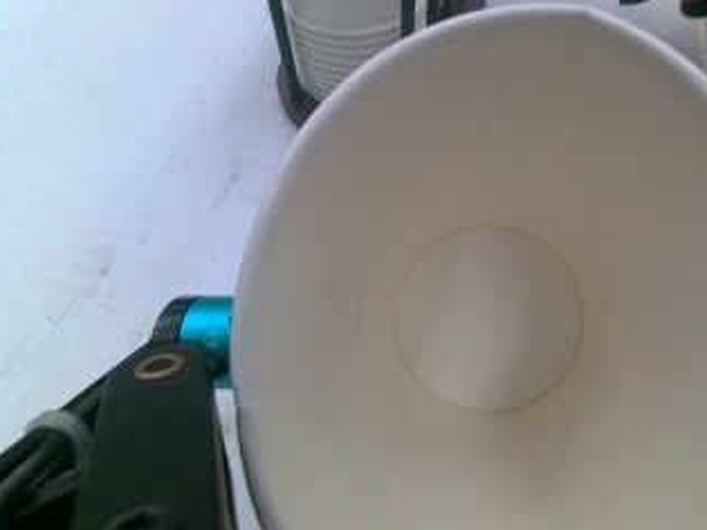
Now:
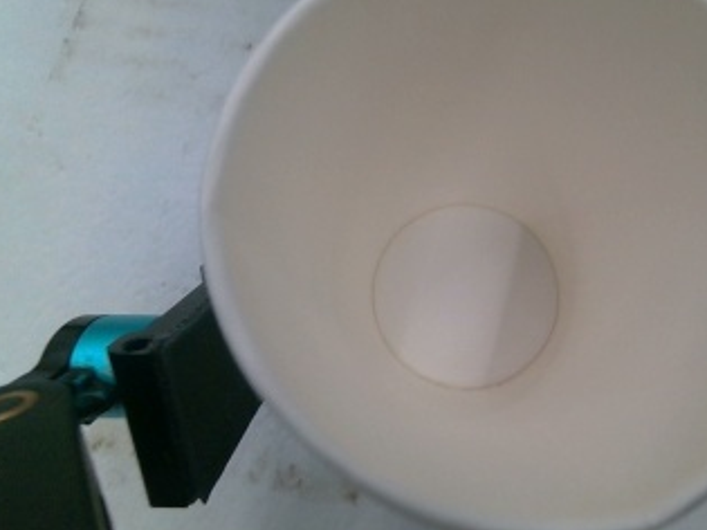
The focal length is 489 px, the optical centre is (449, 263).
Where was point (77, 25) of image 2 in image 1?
[232, 181]
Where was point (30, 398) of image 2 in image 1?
on the gripper
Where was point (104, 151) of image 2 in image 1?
[241, 249]
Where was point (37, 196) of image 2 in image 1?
[197, 274]
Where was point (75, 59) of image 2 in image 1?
[229, 198]
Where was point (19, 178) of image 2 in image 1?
[187, 264]
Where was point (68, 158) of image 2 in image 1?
[219, 253]
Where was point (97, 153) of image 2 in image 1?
[237, 250]
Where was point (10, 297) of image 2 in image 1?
hidden
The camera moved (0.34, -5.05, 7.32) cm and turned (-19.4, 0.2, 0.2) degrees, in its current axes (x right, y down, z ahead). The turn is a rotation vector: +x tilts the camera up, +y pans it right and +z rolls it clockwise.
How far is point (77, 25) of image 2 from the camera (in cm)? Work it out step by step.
Match in image 1: (232, 181)
Lens distortion: small
Corrected for the turn = (232, 181) rotated by (19.4, -0.2, -0.2) degrees = (202, -7)
Shift in x = 202 - 77 = 125 px
Pixels from centre = 202 - 449 = -247 px
Depth = (focal length * move right - pixels from centre * move ahead) / shift = (489 * 0.34 - (-247) * 7.32) / 125 = (166.26 - (-1808.04)) / 125 = 1974.3 / 125 = 15.8 cm
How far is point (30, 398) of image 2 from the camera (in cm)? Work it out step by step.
Match in image 1: it moves with the camera, so can't triangulate
Estimated depth ≈ 6.0 cm
